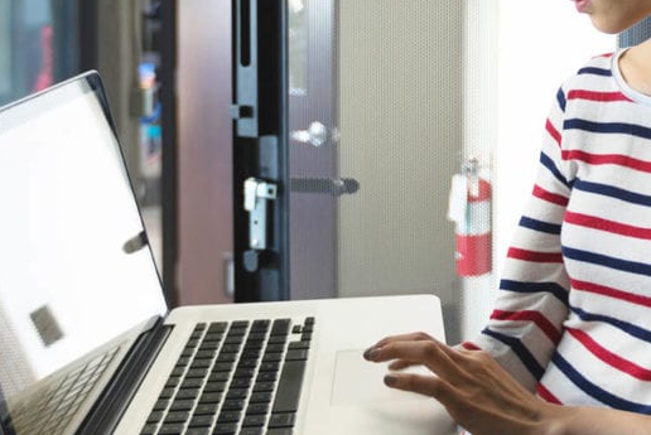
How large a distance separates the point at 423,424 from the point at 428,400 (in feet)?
0.15

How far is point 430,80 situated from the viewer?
1581mm

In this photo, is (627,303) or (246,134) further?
(246,134)

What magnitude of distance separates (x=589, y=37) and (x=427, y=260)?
0.44 metres

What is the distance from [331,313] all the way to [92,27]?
2392 mm

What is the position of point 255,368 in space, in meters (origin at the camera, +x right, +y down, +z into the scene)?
(-0.06, 0.14, 0.96)

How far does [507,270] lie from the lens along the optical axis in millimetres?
915

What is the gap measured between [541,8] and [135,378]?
0.88 meters

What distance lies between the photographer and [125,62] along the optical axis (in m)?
3.26

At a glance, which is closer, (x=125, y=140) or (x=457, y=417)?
(x=457, y=417)

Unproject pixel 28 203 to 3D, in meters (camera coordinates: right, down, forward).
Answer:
(-0.25, -0.01, 0.88)

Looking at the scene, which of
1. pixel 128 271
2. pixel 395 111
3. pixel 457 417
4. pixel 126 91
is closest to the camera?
pixel 457 417

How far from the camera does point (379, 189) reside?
1629 millimetres

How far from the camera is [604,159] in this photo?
33.0 inches

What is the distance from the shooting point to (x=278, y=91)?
162 cm

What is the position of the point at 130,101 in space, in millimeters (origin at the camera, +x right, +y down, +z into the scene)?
(-634, -382, 3328)

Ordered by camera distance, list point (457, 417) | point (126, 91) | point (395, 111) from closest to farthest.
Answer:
point (457, 417), point (395, 111), point (126, 91)

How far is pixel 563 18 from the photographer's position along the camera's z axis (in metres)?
1.52

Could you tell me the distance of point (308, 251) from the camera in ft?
5.50

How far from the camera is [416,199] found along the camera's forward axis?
162 cm

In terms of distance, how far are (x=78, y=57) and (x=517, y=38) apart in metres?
2.07

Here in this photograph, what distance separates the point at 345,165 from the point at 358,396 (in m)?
0.79
